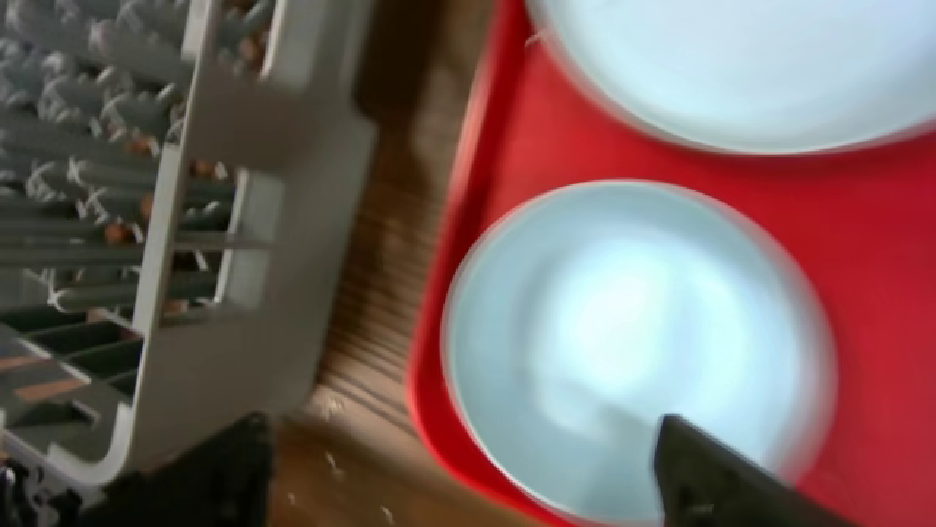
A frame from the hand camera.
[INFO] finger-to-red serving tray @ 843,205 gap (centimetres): 16.7
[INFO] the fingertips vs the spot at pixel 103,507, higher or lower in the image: higher
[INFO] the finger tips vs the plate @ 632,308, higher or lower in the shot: lower
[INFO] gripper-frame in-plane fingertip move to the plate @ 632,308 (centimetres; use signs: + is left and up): [-6.9, -2.7]
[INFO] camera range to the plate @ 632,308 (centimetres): 19.4
